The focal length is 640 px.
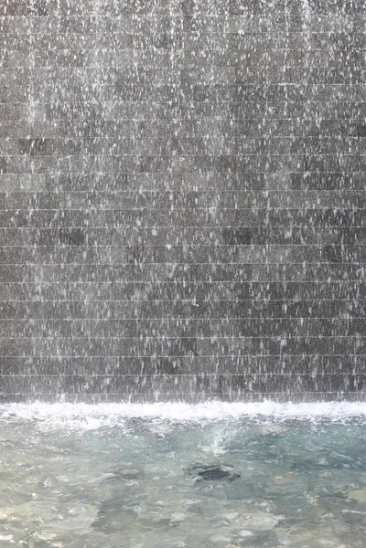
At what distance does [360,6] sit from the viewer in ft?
26.0

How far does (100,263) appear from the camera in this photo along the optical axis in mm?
7914

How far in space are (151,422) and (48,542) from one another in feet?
9.50

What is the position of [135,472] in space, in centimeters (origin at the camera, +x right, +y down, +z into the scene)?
(-39, 167, 540)

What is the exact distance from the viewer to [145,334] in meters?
7.93

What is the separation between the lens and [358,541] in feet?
13.7

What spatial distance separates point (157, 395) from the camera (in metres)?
7.88

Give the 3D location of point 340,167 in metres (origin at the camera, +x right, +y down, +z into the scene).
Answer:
(1.93, -1.30, 7.87)

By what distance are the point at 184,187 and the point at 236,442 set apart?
322cm

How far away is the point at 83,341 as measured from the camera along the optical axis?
7922 mm

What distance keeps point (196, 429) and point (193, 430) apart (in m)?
0.05

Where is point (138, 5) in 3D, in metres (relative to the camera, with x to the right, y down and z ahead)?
(-0.54, -3.31, 7.91)

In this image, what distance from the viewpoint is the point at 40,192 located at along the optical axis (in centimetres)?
791

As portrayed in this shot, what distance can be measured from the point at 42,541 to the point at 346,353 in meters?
4.74

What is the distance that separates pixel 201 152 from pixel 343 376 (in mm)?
3243

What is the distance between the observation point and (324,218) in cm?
788

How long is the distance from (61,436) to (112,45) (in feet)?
15.4

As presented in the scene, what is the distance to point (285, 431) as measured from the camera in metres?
6.62
